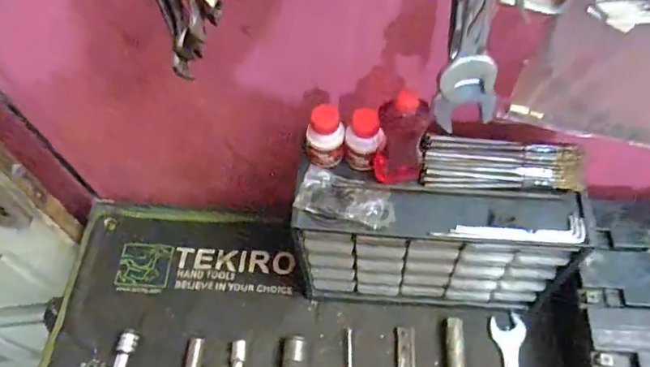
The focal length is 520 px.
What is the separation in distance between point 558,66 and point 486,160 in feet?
0.506

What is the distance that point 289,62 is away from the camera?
532 mm

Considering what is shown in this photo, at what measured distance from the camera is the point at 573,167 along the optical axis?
1.691 feet

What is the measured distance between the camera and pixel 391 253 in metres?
0.561

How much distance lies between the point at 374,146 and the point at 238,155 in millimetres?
203

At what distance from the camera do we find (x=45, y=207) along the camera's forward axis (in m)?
0.710

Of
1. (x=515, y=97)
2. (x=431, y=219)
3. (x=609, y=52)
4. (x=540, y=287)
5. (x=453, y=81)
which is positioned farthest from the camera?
(x=540, y=287)

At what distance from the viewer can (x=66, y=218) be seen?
29.51 inches

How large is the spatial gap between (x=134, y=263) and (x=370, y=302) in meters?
0.335

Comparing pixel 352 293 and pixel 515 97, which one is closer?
pixel 515 97

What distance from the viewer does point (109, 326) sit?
0.682 m

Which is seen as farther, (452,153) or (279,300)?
(279,300)

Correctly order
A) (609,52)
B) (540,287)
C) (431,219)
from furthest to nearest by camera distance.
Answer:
(540,287), (431,219), (609,52)

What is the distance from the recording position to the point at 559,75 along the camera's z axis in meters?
0.401

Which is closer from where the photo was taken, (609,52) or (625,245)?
(609,52)

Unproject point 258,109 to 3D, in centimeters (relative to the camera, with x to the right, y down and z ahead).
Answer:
(-7.5, -8.4, 58.3)

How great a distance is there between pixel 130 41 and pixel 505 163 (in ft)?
1.358

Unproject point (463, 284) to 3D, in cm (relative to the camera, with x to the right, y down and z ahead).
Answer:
(16.8, 12.2, 62.3)

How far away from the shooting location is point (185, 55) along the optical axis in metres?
0.436

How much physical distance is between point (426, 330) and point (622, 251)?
9.84 inches

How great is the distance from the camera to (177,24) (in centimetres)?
41.1

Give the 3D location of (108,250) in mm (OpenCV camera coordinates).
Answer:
(-305, 94, 726)

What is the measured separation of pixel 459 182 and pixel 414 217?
0.194ft
